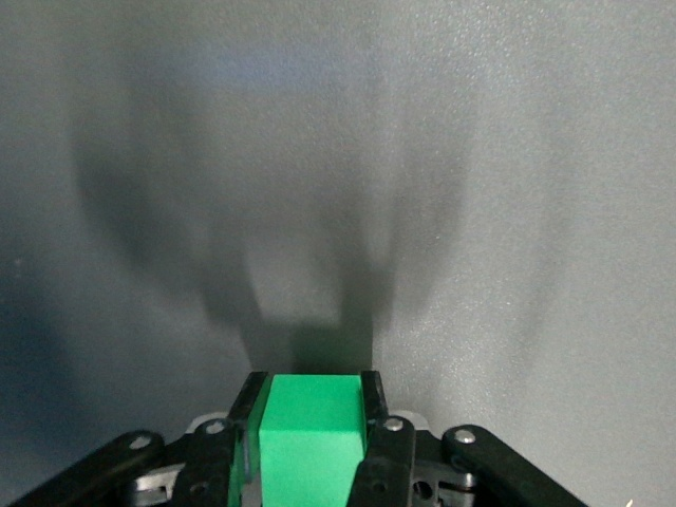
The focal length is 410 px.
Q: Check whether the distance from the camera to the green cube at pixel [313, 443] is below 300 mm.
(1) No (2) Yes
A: 2
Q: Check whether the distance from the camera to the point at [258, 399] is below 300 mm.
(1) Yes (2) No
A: 1
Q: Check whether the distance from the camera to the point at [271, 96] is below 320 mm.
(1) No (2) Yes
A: 2
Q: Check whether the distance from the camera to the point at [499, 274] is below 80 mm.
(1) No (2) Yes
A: 1
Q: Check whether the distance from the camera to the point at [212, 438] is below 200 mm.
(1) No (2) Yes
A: 2
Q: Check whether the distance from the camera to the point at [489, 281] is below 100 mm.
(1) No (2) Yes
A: 1
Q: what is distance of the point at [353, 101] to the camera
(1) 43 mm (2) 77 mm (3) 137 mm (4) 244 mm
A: 3
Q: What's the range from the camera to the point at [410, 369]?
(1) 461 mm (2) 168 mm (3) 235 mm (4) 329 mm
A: 2
